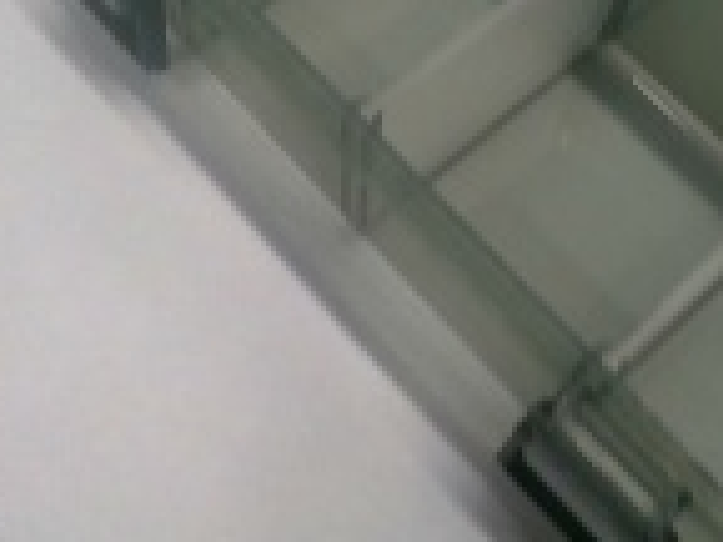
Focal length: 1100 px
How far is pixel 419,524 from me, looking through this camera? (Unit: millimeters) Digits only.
178
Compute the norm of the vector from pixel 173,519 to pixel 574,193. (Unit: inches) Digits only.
3.5
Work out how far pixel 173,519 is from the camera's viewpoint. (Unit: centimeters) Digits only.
17.7
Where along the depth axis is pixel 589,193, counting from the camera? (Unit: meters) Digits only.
0.198
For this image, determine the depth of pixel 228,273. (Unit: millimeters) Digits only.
192
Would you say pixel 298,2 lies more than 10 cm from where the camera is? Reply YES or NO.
YES
